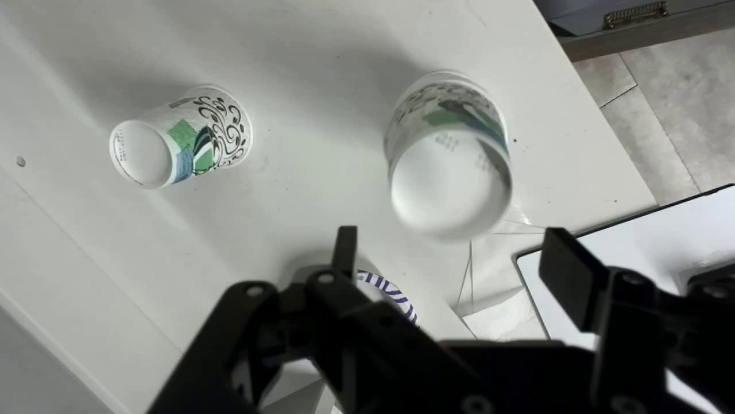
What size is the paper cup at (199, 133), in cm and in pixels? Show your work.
Real size: about 12.9 cm
Opposite edges: (119, 171), (245, 112)
Size in pixels = sqrt((245 - 119)^2 + (171 - 112)^2) = 139 px
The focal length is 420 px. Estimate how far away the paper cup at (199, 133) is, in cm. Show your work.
Distance from the camera = focal length * real size / size in pixels = 420 * 12.9 / 139 = 39.0 cm
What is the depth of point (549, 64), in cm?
36.6
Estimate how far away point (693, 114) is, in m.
1.114
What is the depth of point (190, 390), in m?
0.081
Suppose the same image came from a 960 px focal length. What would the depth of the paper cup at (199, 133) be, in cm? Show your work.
Distance from the camera = focal length * real size / size in pixels = 960 * 12.9 / 139 = 89.1 cm
